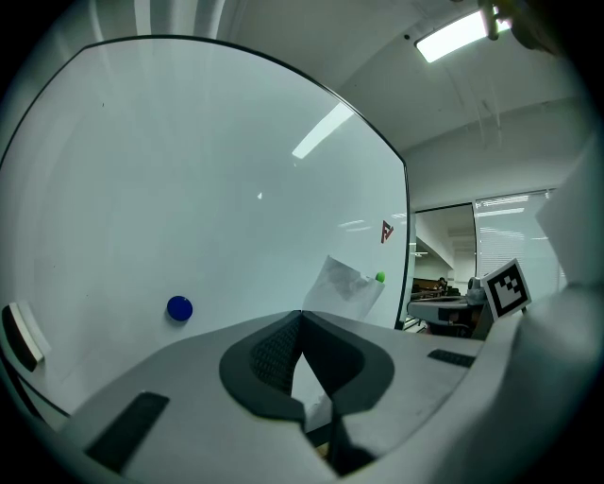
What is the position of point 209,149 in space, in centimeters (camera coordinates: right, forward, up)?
(-11.9, 14.4, 11.9)

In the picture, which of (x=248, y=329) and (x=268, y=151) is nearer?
(x=248, y=329)

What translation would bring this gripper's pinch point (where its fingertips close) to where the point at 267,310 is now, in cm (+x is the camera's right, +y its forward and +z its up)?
(-5.4, 6.8, -3.8)

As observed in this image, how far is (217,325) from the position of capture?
0.15m

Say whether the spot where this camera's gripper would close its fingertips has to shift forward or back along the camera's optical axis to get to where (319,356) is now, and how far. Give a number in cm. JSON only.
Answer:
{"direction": "back", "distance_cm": 2.9}

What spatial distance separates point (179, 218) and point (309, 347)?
18.1 cm

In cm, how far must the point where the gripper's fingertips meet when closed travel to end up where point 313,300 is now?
11.0

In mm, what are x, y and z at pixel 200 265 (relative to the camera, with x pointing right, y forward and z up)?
(-116, 142, -26)

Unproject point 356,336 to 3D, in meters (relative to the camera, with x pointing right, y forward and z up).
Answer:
(0.030, 0.067, -0.052)

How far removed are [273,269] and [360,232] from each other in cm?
18.6

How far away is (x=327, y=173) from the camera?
235 millimetres

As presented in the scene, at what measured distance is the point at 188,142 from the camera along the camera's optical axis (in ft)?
0.43

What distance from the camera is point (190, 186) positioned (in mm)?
136

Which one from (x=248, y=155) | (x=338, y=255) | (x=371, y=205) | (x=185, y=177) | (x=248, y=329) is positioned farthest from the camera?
(x=371, y=205)

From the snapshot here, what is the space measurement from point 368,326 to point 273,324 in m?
0.06

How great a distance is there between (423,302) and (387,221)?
21.6 centimetres

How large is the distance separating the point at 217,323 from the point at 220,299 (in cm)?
3.3

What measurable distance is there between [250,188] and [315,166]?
0.12 meters

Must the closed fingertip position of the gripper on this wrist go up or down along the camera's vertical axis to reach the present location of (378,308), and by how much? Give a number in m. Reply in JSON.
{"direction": "down", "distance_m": 0.111}

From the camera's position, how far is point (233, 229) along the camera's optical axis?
161 mm

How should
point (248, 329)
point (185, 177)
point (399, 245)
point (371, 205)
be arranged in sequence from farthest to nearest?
1. point (399, 245)
2. point (371, 205)
3. point (185, 177)
4. point (248, 329)

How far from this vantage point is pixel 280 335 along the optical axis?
0.08 meters

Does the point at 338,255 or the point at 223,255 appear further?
the point at 338,255

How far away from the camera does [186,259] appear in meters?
0.13

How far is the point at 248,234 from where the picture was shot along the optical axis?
0.17m

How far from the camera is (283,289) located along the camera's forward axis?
190 millimetres
